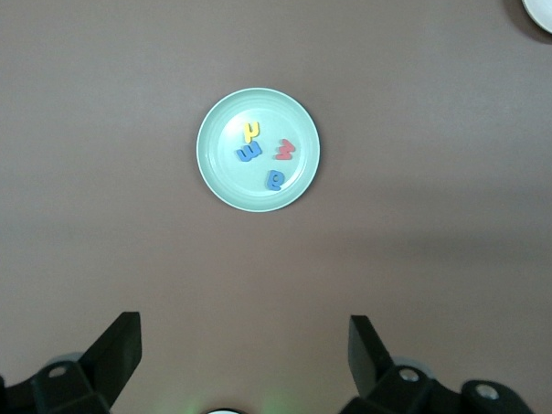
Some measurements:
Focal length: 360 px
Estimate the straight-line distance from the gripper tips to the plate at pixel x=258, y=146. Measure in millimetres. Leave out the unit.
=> 449
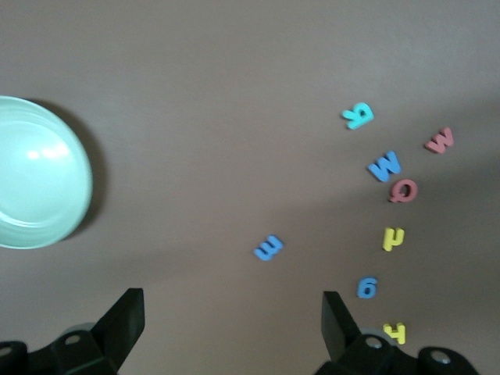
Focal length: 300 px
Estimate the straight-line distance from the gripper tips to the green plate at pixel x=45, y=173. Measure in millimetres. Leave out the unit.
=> 371
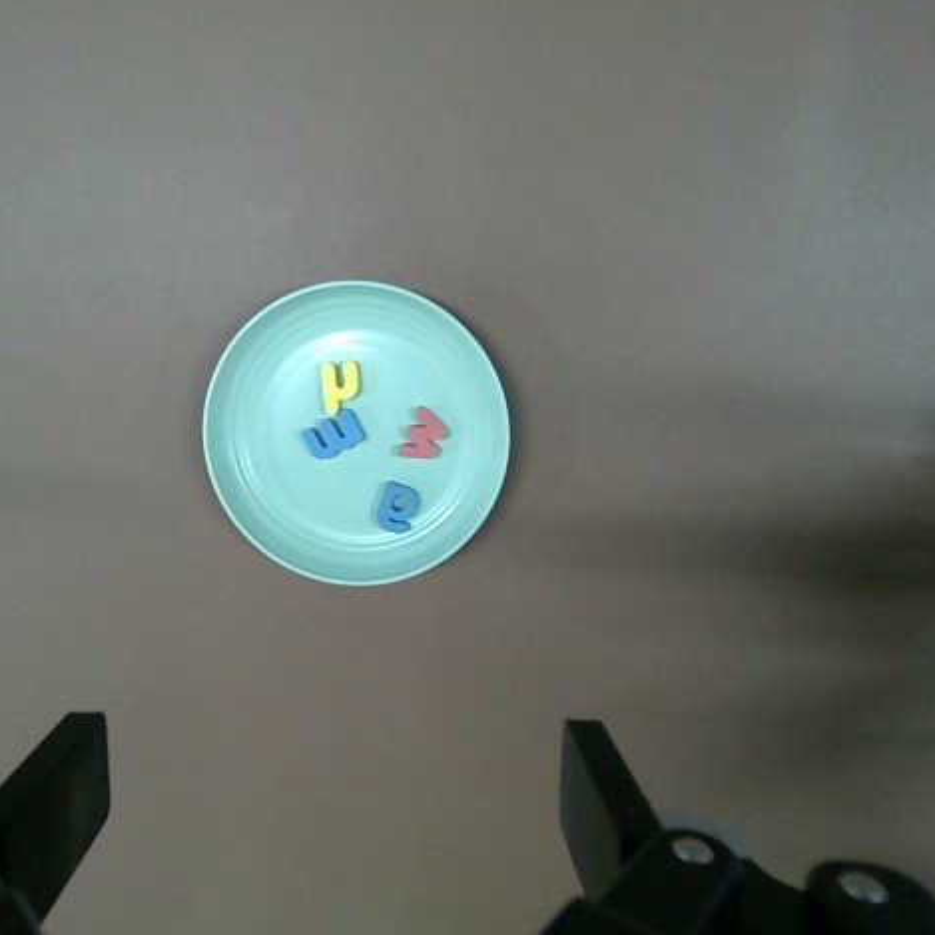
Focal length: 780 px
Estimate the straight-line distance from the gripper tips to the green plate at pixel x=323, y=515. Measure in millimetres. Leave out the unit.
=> 370
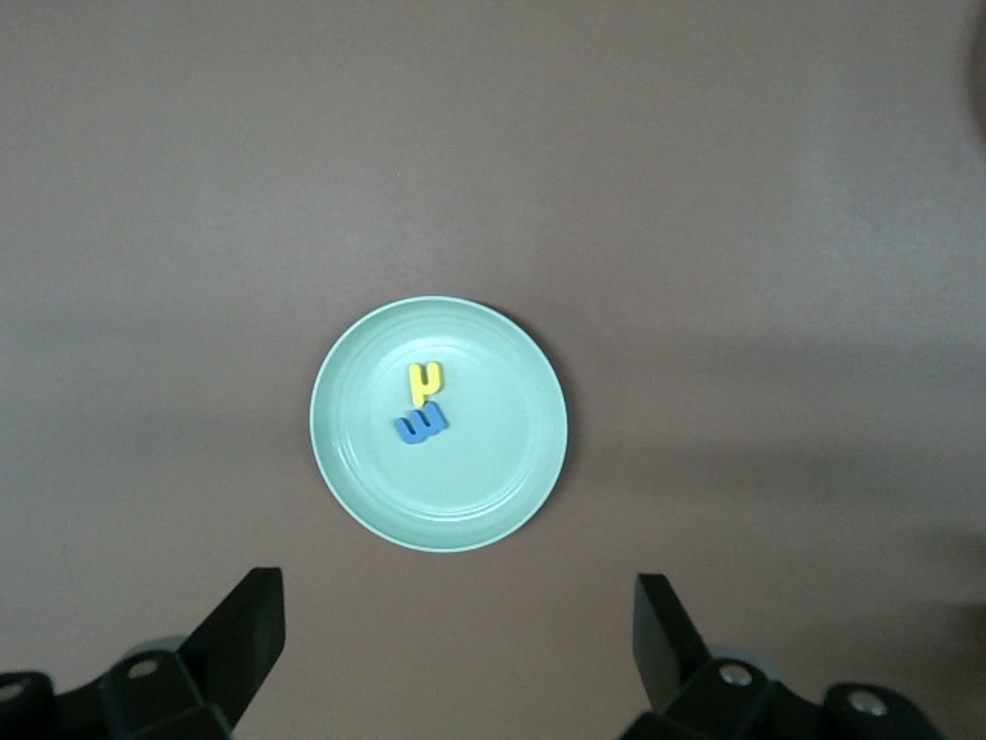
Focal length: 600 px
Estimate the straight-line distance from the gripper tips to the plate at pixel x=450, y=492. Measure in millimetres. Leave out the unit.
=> 321
